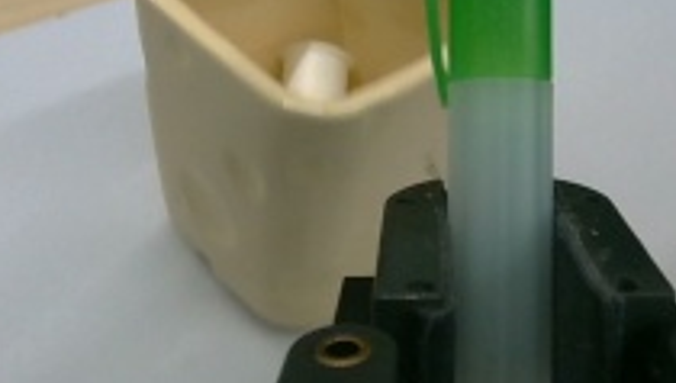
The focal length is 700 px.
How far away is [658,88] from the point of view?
1.206ft

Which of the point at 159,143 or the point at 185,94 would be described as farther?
the point at 159,143

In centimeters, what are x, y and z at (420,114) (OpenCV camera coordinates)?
(2.3, -2.1, 19.0)

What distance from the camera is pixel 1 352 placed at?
0.242 metres

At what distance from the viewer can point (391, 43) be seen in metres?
0.241

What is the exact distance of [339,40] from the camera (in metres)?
0.260

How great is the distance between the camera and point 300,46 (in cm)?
25.7

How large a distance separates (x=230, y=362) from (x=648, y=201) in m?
0.201

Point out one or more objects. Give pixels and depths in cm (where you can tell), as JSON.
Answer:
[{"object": "green pen", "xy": [497, 127]}, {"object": "cup", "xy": [268, 127], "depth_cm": 17.7}]

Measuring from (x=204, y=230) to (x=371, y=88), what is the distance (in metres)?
0.090

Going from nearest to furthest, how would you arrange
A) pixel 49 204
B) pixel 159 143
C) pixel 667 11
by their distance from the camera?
pixel 159 143 < pixel 49 204 < pixel 667 11

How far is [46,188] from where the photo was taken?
0.944 feet

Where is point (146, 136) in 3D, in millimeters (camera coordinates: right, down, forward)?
(-80, -23, 311)

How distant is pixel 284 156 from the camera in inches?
7.08

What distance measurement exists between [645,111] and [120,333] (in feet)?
0.900

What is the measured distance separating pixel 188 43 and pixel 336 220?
0.061 m

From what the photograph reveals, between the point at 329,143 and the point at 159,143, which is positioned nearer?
the point at 329,143

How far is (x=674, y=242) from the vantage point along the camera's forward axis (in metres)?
0.296
